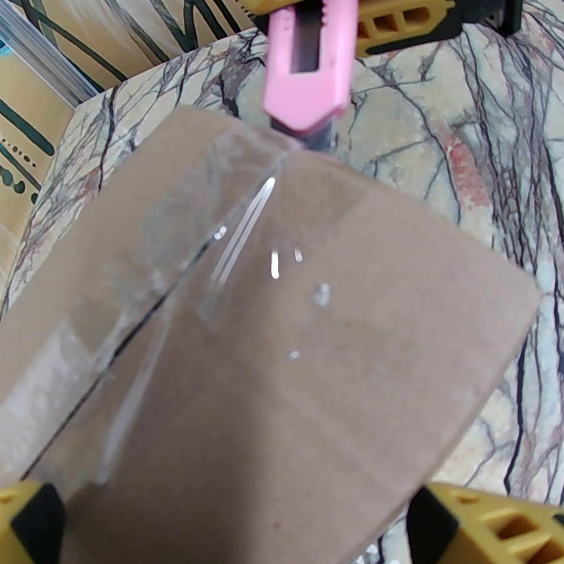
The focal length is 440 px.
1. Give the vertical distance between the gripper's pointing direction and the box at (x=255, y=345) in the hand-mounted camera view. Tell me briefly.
31 millimetres up in the tool frame.
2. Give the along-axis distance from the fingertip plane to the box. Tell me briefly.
Estimated 16 millimetres.
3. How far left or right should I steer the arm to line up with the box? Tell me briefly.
10 millimetres right, roughly.
